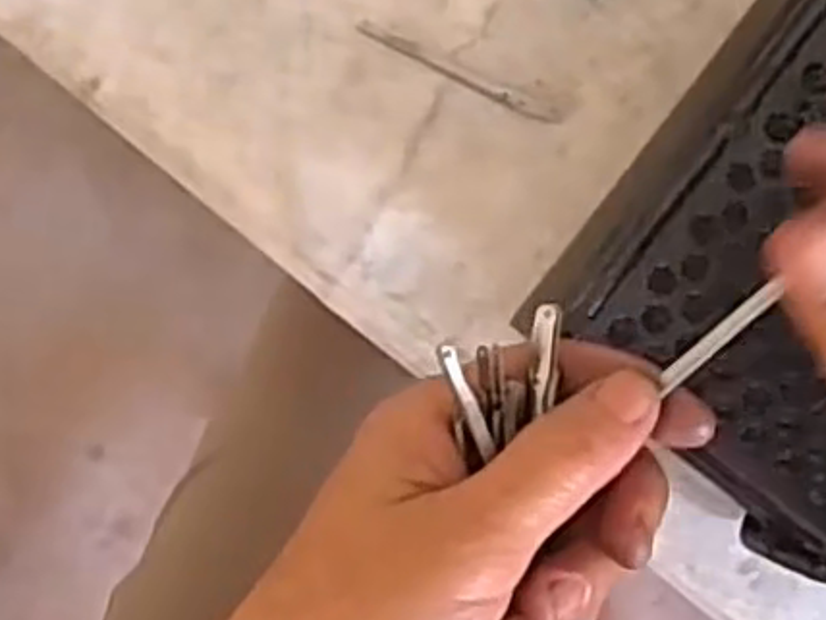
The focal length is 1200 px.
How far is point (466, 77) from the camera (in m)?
0.369
